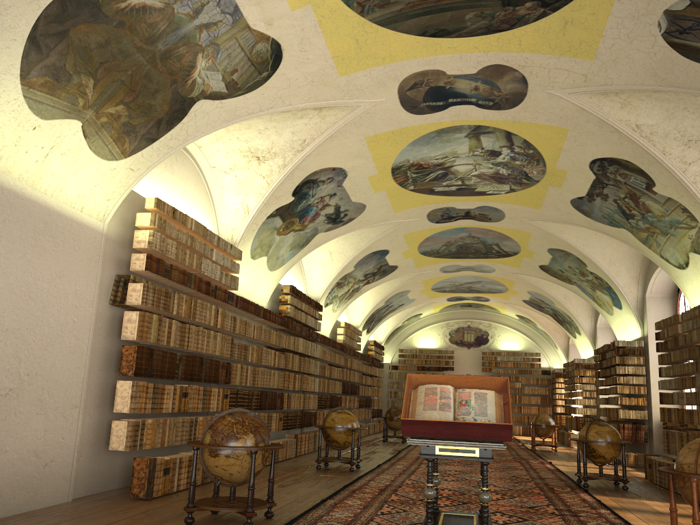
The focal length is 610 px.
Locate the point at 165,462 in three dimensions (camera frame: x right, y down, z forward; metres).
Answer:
(-2.89, 2.95, 9.52)

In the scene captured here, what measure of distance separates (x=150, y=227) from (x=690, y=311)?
11.1 metres

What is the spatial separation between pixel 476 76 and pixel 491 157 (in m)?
3.79

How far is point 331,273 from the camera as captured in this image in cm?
2122

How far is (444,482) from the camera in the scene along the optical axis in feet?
40.8

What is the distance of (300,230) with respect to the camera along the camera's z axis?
1623 centimetres

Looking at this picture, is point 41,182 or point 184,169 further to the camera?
point 184,169

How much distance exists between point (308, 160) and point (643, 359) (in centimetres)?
1269

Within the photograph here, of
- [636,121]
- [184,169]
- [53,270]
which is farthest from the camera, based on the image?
[184,169]

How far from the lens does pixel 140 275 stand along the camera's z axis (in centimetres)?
1080

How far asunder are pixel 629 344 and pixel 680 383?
6083 millimetres

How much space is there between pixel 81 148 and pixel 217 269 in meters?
4.43

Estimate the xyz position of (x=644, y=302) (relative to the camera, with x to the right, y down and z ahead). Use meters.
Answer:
(9.45, 0.89, 19.41)

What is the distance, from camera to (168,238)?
10.5 m

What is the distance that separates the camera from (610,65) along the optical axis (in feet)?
32.3

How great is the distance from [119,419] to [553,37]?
9.41 meters

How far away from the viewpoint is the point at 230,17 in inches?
334

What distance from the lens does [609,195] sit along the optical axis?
1446 cm

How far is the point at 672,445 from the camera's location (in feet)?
45.4

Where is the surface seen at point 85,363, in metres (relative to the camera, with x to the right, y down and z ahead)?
(-3.98, 1.33, 9.11)

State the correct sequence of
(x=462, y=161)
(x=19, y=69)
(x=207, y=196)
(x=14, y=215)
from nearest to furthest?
1. (x=19, y=69)
2. (x=14, y=215)
3. (x=207, y=196)
4. (x=462, y=161)

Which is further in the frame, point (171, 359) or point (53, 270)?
point (171, 359)
